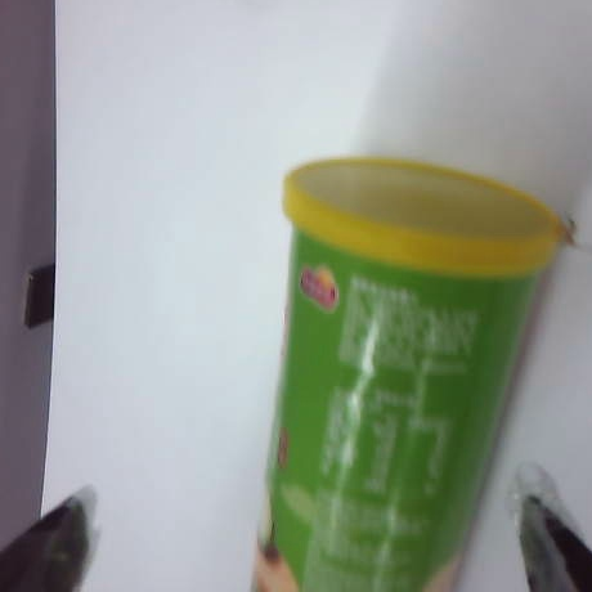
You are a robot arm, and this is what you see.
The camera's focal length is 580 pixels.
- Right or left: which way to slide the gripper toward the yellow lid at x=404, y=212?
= right
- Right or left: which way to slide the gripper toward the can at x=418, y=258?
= right
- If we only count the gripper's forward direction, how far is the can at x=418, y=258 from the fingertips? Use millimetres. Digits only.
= 45
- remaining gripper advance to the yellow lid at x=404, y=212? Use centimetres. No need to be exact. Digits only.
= 6
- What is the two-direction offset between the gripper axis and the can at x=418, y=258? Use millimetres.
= right: 23, up: 22
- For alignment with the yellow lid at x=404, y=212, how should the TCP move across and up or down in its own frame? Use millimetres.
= right: 21, up: 25
